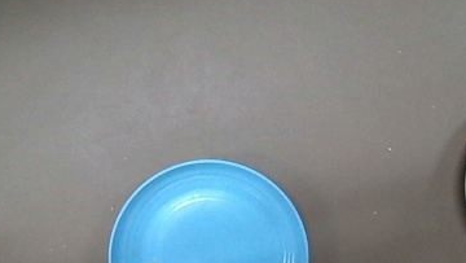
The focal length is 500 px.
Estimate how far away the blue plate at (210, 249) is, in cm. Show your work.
Real size ≈ 20.0 cm
Opposite edges: (109, 258), (308, 258)
Apparent size = 308 - 109 = 199 px
Distance from the camera = focal length × real size / apparent size = 500 × 20.0 / 199 = 50.3 cm
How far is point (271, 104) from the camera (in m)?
0.510
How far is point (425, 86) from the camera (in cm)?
50.8
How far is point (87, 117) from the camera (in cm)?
51.0
